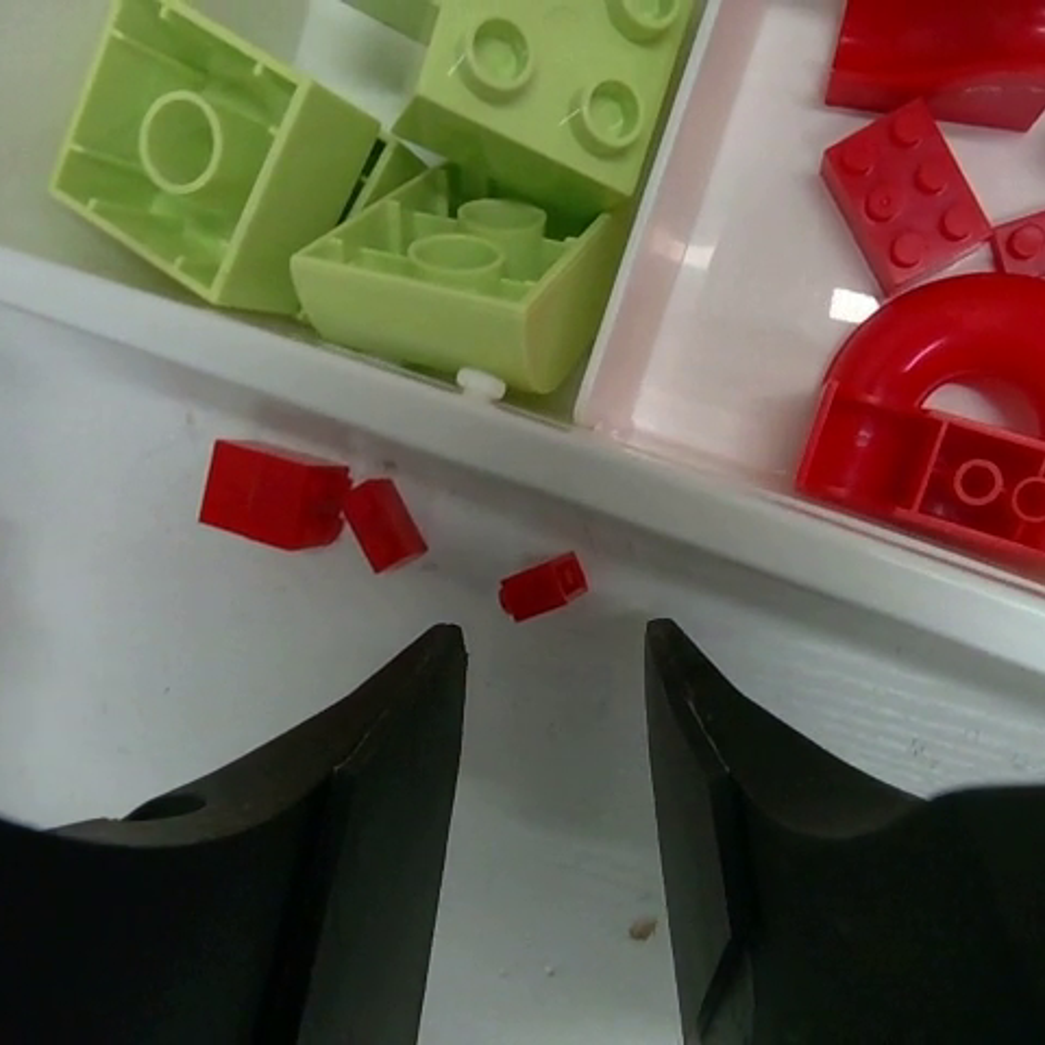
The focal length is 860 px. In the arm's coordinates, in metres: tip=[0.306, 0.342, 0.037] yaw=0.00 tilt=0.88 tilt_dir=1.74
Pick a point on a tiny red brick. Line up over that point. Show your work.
Tiny red brick: pixel (377, 517)
Going straight down, the gripper lands at: (566, 632)
Gap right in the picture ~ -0.032 m
Gap up in the picture ~ 0.022 m
Picture right, in the arm's axes = (cos(yaw), sin(yaw)) = (cos(0.00), sin(0.00)) = (1.000, 0.000)
Picture up, in the arm's axes = (-sin(yaw), cos(yaw)) = (0.000, 1.000)
Move = gap right * picture right + gap up * picture up = -0.032 * (1.000, 0.000) + 0.022 * (0.000, 1.000) = (-0.032, 0.022) m
New position = tip + move = (0.306, 0.342) + (-0.032, 0.022) = (0.274, 0.364) m
Distance to move = sqrt((-0.032)**2 + 0.022**2) = 0.039 m
Already lined up (within 0.02 m)? 0.039 >= 0.02, so no
